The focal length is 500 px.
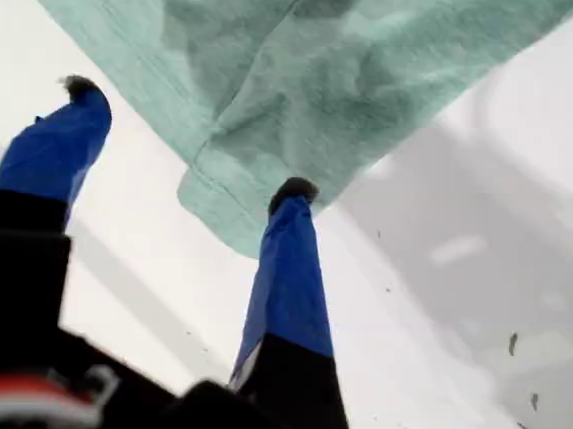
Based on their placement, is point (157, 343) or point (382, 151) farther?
point (157, 343)

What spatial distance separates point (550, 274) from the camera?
0.170 meters

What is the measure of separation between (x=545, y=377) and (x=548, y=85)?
4.56 inches

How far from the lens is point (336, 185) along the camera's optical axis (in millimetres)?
180

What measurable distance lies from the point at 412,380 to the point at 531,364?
5.1 centimetres

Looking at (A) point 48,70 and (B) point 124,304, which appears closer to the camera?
(A) point 48,70

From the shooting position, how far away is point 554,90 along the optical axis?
13.9 cm

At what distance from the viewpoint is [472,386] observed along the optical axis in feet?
0.697

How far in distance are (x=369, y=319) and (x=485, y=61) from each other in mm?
116

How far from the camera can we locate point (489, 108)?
148mm

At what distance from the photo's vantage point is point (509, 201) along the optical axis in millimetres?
162

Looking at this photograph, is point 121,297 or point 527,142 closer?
point 527,142

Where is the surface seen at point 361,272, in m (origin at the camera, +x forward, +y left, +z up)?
(0.202, -0.030, -0.024)

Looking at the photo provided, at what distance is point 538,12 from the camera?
0.130 metres

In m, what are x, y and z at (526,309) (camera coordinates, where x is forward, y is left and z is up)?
(0.181, -0.085, -0.034)

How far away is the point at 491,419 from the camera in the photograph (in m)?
0.219

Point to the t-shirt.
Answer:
[354,73]

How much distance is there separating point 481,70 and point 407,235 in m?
0.064
